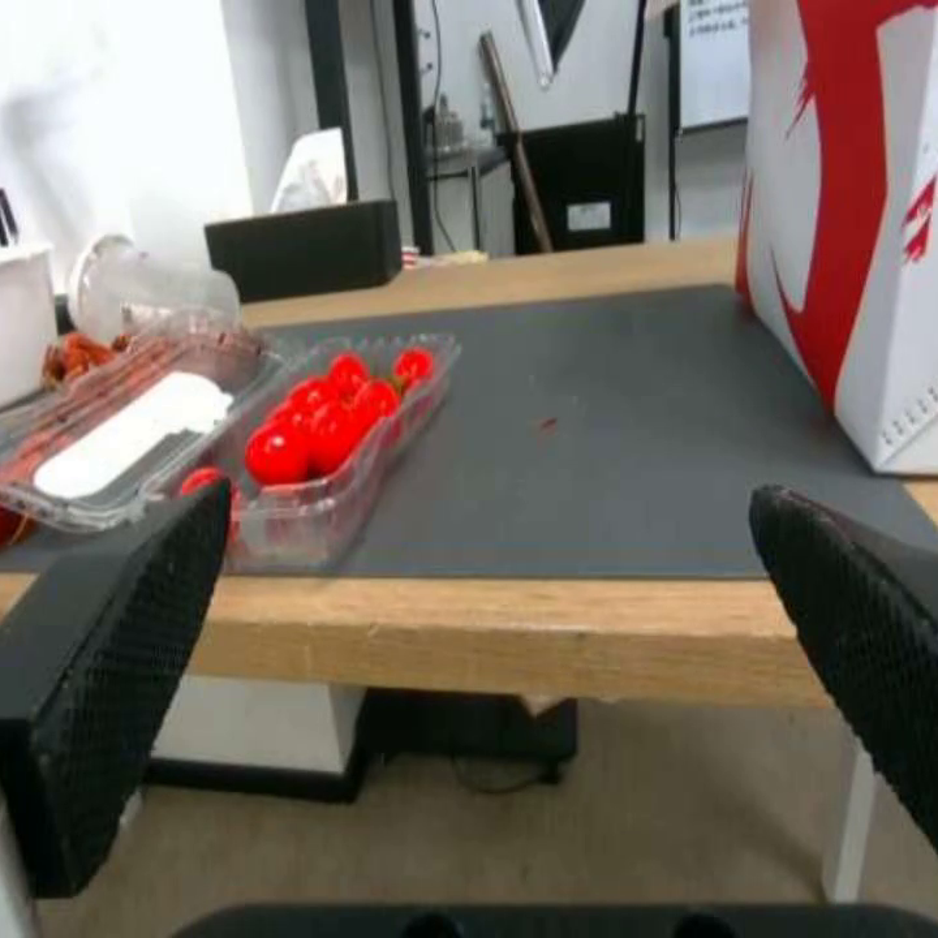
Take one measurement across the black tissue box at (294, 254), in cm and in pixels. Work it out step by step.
Physical size ≈ 24.1 cm
Opposite edges: (212, 266), (399, 239)
Size in pixels = sqrt((399 - 212)^2 + (266 - 239)^2) = 189 px
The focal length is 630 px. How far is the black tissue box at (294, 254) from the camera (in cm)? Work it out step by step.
Distance from the camera = focal length * physical size / size in pixels = 630 * 24.1 / 189 = 80.3 cm
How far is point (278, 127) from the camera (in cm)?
96.5
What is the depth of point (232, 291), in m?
0.60
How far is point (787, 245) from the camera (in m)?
0.34
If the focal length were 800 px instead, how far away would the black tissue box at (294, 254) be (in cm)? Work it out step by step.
Distance from the camera = focal length * physical size / size in pixels = 800 * 24.1 / 189 = 102.0 cm
